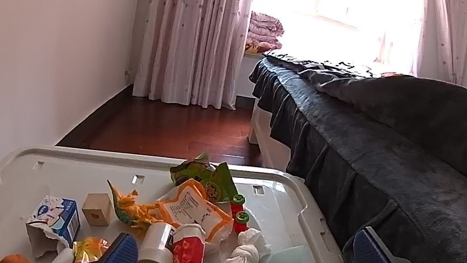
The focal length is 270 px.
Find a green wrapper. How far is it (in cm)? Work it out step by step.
Position in the image: (206, 178)
Opposite edges: (180, 164), (236, 190)
Size in pixels = sqrt((236 - 180)^2 + (190 - 164)^2) = 62 px
True size ≈ 10.4 cm
Depth = focal length * true size / size in pixels = 270 * 10.4 / 62 = 45.3 cm
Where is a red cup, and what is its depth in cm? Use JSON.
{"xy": [188, 256], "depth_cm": 28.6}
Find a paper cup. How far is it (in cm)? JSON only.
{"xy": [155, 256], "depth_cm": 27.0}
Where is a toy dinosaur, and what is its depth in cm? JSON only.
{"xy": [132, 210], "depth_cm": 35.0}
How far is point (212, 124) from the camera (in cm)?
177.1
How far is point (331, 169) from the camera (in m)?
0.476
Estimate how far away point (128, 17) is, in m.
1.550
